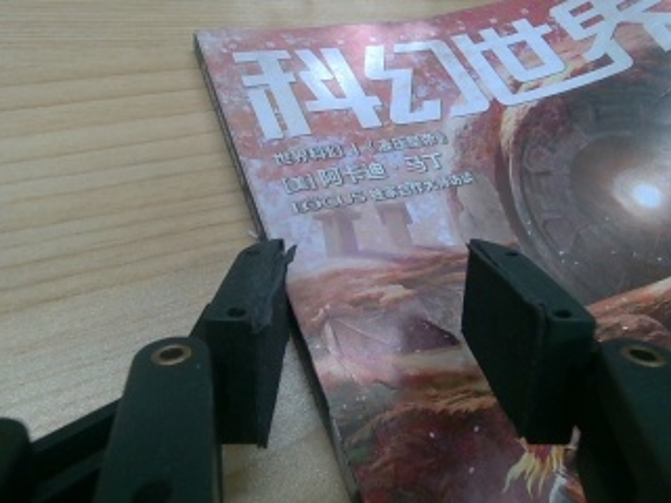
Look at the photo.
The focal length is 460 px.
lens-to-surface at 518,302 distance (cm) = 7.5
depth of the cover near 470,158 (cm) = 15.0
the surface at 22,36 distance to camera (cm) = 14.4
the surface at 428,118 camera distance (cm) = 15.7
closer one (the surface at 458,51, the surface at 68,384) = surface at 68,384
